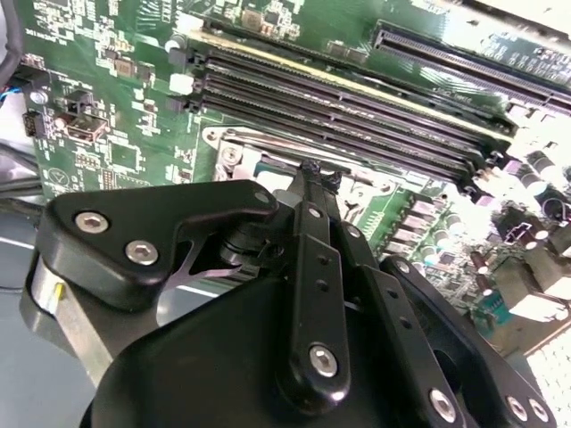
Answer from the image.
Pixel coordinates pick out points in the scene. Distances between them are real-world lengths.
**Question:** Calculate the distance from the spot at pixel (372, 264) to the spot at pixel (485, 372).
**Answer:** 40 millimeters

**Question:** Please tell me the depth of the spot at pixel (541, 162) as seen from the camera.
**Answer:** 167 millimeters

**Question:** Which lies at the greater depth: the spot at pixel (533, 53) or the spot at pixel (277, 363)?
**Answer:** the spot at pixel (533, 53)

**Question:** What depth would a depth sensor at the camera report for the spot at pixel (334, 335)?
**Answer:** 69 millimeters

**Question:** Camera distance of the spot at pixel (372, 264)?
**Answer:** 110 millimeters

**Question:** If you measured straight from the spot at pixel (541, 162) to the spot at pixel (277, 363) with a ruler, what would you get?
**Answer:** 168 millimeters

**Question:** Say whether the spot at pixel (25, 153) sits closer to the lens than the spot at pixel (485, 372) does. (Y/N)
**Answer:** N

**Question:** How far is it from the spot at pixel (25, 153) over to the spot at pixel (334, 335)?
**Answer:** 238 millimeters

